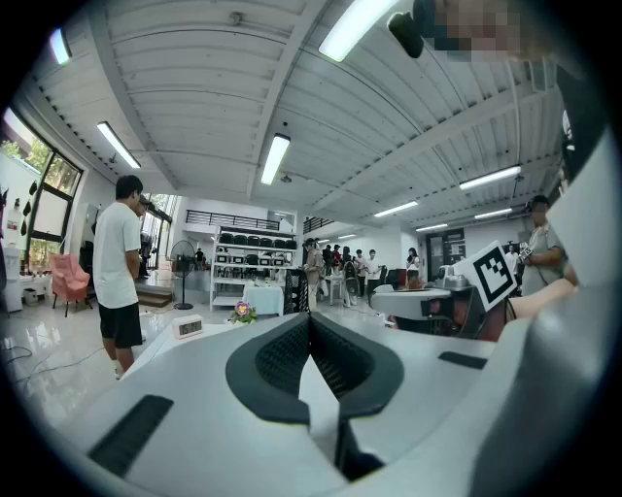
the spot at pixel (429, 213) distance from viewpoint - 3.98 meters
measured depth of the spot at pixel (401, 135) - 1.58 meters
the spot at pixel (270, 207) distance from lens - 3.89 meters
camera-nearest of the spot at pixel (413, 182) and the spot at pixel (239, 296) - the spot at pixel (413, 182)
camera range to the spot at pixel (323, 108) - 1.36 meters
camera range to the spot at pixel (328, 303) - 3.81 meters
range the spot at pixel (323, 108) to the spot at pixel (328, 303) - 4.09 meters
